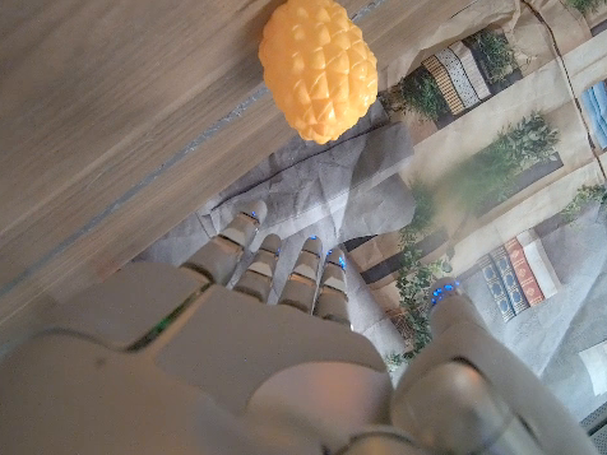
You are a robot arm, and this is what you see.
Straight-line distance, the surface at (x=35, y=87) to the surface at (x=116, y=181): 5 inches.
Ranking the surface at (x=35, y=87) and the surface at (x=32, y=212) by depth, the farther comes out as the surface at (x=32, y=212).
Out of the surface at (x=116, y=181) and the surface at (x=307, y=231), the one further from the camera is the surface at (x=307, y=231).
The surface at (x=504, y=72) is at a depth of 22 inches.
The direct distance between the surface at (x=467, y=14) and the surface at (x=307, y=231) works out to 20 inches.
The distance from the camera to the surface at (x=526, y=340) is 23 inches.
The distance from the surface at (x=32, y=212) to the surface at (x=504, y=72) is 30 inches.
